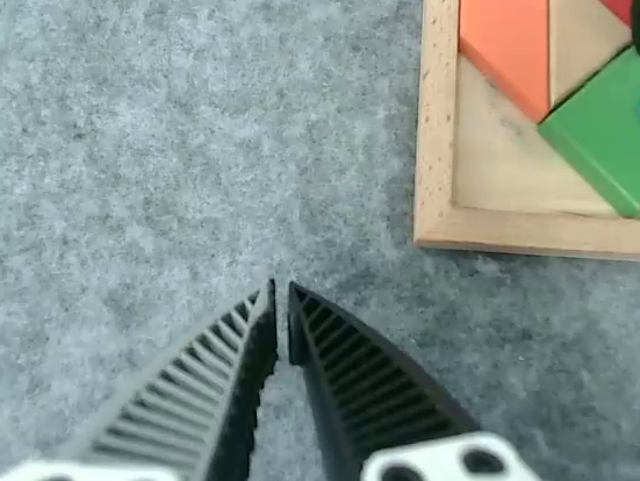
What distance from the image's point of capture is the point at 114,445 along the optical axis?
0.256 ft

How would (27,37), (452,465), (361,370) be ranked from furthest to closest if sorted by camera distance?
1. (27,37)
2. (361,370)
3. (452,465)

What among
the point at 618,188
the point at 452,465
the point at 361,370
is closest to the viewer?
the point at 452,465

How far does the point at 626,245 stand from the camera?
5.03 inches

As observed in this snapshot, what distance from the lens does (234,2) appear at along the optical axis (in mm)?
151

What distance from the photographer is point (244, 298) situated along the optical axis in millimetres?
120

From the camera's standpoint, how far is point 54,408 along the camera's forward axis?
13.6 cm

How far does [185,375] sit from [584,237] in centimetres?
9.8

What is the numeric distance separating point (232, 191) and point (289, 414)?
2.35 inches

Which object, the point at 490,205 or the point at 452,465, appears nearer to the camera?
the point at 452,465

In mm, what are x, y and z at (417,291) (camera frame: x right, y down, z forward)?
(25, 13, 136)

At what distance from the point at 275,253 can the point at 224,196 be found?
21 mm

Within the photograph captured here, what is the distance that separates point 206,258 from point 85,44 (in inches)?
2.86

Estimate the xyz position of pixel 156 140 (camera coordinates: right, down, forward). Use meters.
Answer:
(-0.046, -0.028, 0.146)

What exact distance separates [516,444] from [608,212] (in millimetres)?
62

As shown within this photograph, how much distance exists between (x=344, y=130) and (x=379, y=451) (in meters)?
0.09

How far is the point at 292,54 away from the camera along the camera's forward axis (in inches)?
5.82

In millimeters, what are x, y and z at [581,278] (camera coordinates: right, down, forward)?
(66, 9, 134)

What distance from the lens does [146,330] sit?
0.453 ft

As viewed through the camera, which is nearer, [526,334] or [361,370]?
[361,370]

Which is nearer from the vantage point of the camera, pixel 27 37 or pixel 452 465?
pixel 452 465

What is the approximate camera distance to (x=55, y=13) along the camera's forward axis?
0.501 feet

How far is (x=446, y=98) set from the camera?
0.14m
